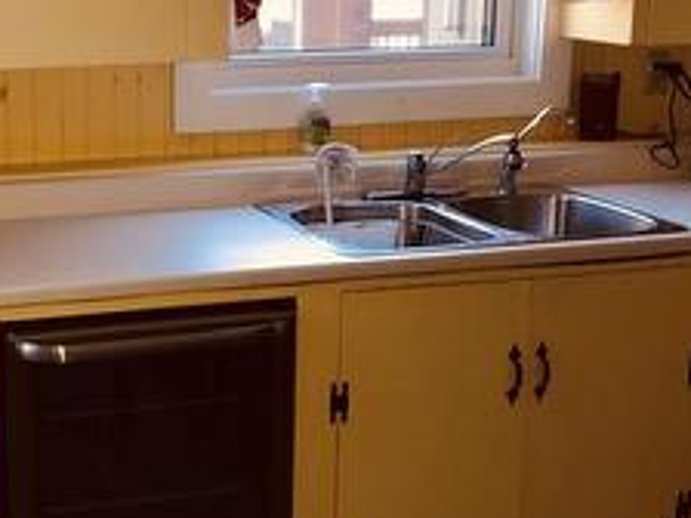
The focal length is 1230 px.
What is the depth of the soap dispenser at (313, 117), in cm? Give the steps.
Edge pixels: (310, 83), (318, 150)
Actual span: about 15.9 cm
Span in pixels = sqrt((318 - 310)^2 + (150 - 83)^2) = 67 px
Depth = focal length * actual span / span in pixels = 1230 * 15.9 / 67 = 291.9 cm
